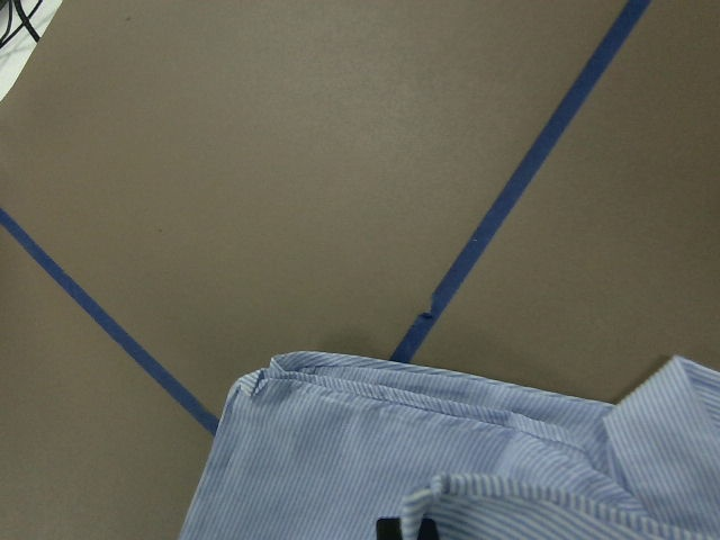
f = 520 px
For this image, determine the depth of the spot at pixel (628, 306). The depth is 23.9cm.
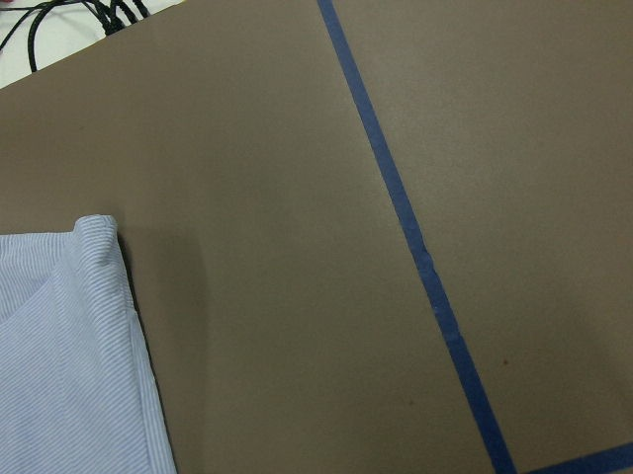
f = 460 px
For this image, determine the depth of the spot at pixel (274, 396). The depth is 27.2cm.
